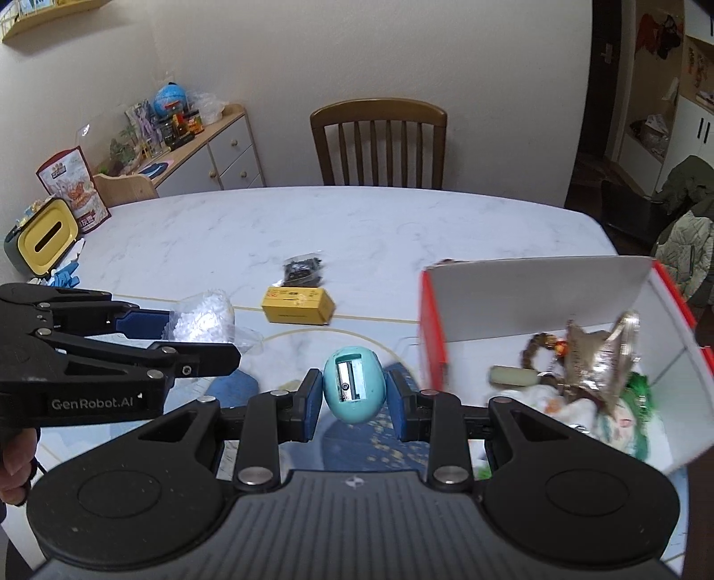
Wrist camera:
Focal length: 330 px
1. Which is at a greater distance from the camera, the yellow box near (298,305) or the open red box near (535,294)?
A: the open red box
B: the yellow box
B
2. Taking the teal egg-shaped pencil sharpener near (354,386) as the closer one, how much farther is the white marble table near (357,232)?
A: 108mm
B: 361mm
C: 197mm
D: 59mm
B
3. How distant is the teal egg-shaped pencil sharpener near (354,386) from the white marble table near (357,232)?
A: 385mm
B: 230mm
A
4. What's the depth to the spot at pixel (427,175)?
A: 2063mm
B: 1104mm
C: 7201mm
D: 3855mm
B
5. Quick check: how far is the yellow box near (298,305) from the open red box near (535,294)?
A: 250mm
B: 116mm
A
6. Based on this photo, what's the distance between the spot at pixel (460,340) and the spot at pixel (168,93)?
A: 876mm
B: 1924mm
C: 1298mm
C
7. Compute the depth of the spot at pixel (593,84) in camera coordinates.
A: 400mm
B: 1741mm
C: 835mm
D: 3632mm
B
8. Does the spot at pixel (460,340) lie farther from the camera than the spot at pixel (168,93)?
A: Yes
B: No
B
